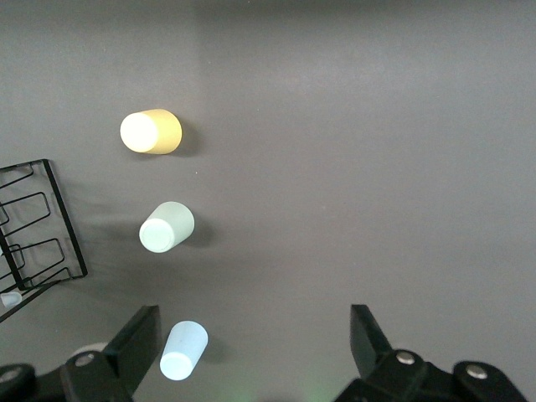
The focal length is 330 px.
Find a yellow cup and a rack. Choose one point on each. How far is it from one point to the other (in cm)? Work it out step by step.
Yellow cup: pixel (149, 131), depth ≈ 46.9 cm
Rack: pixel (42, 257), depth ≈ 60.7 cm
Offset across the image ≈ 32.9 cm
Depth offset = 60.7 - 46.9 = 13.8 cm
Total distance = √(offset across the image² + depth offset²) = √(32.9² + 13.8²) = 35.7 cm
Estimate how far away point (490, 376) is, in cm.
9.3
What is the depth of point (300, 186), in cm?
56.7
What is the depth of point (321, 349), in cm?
64.2
